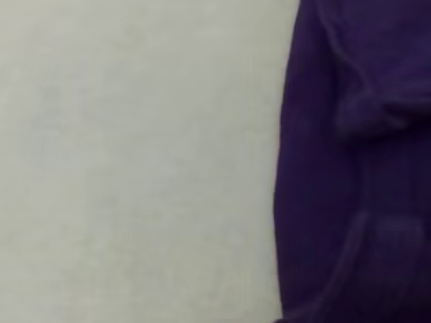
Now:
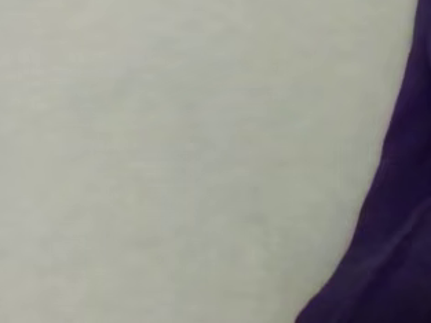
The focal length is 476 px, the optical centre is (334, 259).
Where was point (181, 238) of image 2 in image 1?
[38, 229]
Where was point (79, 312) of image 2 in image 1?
out of view
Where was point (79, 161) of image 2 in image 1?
out of view
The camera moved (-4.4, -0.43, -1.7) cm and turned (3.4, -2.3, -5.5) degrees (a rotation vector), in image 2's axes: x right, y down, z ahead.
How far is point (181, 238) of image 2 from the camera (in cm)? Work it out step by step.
Same point in image 1: (38, 229)
Lens distortion: too large to triangulate
Depth by eye ~ 17.2 cm
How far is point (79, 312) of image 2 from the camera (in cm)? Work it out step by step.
Same point in image 1: out of view, so can't triangulate
Depth by eye ~ 15.8 cm
